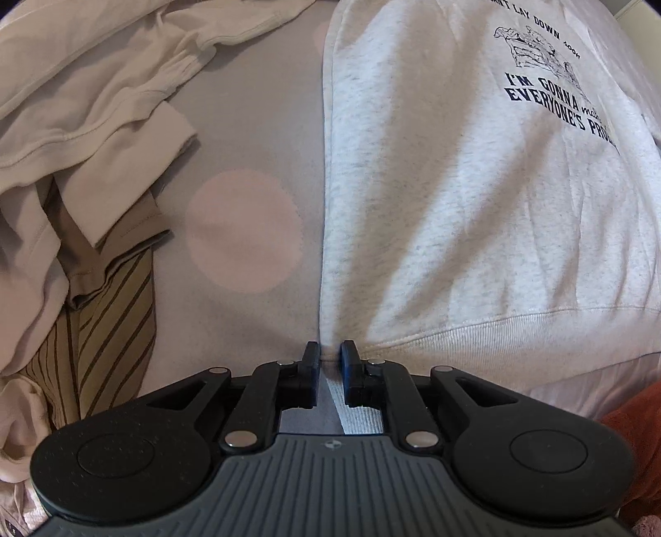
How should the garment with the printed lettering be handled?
Grip the fabric gently, without snagging it.
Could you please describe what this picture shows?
The picture shows a black two-fingered gripper above a fabric surface with pale pink dots, on which lie a light sweatshirt with dark lettering, pale crumpled garments, a brown striped cloth and a reddish cloth.
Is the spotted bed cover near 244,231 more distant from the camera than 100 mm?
Yes.
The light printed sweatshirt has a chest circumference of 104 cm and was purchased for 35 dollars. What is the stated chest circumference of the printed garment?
The stated chest circumference is 104 cm.
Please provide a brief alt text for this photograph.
A black gripper is positioned at the edge of a pale printed sweatshirt among other clothes.
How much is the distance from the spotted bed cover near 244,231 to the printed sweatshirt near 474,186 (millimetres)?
141
